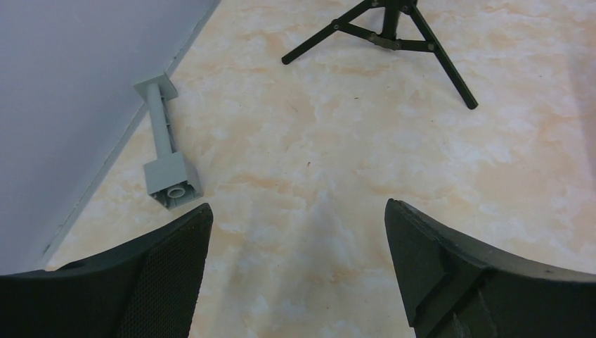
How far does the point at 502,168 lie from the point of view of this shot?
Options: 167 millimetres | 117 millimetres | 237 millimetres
237 millimetres

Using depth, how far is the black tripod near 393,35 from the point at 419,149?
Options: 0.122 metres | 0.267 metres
0.122 metres

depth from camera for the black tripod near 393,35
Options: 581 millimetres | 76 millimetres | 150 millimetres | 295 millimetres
295 millimetres

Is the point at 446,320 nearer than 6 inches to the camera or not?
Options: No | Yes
Yes

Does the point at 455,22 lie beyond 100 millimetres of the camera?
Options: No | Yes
Yes

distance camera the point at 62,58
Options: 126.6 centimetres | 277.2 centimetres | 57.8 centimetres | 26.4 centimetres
26.4 centimetres

